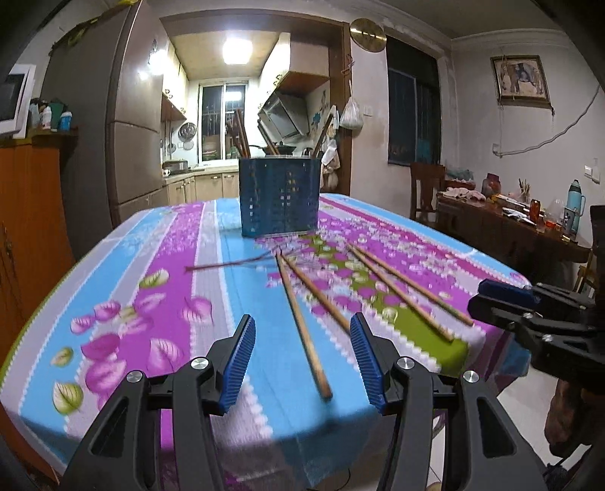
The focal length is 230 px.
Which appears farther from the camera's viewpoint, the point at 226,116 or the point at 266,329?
the point at 226,116

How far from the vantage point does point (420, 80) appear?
1585 mm

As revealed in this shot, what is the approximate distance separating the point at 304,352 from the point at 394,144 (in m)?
2.051

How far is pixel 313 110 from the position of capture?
6.744ft

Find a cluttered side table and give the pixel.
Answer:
(503, 223)

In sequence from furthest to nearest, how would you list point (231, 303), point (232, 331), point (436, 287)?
1. point (436, 287)
2. point (231, 303)
3. point (232, 331)

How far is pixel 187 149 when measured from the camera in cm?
297.1

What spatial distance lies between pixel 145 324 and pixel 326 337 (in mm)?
173

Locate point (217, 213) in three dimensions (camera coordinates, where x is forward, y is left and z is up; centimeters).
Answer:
(57.4, 21.9, 11.4)

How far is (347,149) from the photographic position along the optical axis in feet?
5.193

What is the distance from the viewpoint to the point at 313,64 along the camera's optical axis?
4.795 feet

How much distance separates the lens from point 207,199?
2992 mm

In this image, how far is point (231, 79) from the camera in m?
2.737

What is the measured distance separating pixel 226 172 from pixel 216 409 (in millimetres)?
3288

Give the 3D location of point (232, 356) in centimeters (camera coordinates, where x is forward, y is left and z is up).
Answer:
(8.2, 2.7, -3.8)

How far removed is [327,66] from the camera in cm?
149.4

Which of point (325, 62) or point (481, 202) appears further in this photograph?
point (325, 62)

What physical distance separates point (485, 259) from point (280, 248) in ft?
1.258

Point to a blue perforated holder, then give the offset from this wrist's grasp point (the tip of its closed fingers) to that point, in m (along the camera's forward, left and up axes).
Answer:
[278,198], offset (0.256, 0.038, 0.134)
